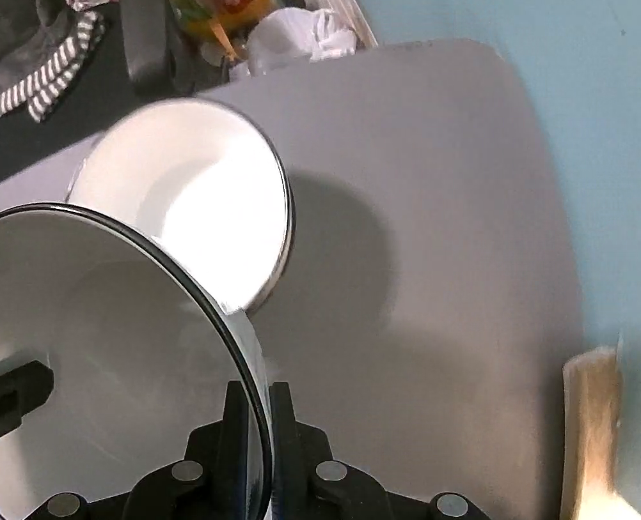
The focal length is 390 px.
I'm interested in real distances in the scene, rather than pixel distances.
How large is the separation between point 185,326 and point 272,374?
11.8 centimetres

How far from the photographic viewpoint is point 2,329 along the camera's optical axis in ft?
0.327

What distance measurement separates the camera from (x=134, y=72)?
31.3 cm

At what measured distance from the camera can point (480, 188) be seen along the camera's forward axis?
232 millimetres

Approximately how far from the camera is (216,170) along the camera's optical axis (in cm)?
21.1

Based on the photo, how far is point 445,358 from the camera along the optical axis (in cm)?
22.8

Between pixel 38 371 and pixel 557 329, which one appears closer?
pixel 38 371

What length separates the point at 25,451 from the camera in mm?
100

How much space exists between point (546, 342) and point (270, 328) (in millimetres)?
181

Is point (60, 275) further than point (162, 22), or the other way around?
point (162, 22)

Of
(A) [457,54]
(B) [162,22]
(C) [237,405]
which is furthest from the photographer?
(B) [162,22]

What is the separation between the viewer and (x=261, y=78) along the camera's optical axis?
242 mm

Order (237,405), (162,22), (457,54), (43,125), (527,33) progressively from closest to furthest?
(237,405), (527,33), (457,54), (162,22), (43,125)

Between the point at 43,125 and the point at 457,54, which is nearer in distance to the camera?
the point at 457,54

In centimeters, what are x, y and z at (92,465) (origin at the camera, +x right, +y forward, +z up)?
(-8.6, 11.7, -7.9)

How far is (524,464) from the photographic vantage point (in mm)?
219

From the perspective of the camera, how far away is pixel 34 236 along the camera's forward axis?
0.294ft

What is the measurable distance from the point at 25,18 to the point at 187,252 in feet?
1.926

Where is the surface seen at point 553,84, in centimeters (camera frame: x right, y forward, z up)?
(14.9, 19.5, 11.0)

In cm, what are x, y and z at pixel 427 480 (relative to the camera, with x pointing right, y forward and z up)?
(7.6, 22.2, -14.0)

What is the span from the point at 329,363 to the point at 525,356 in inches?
5.07

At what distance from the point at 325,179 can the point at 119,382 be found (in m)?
0.164

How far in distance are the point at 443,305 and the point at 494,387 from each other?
0.065m
